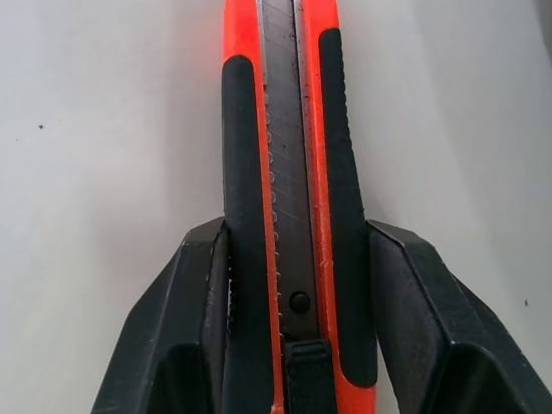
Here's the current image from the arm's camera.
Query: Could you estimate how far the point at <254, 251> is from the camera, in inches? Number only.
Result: 3.5
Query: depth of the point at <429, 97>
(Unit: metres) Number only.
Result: 0.108
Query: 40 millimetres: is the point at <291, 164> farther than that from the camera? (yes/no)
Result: yes
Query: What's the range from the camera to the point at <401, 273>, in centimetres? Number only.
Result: 7.5
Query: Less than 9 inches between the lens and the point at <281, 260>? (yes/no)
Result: yes
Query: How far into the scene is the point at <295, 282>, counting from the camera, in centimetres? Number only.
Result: 9.3
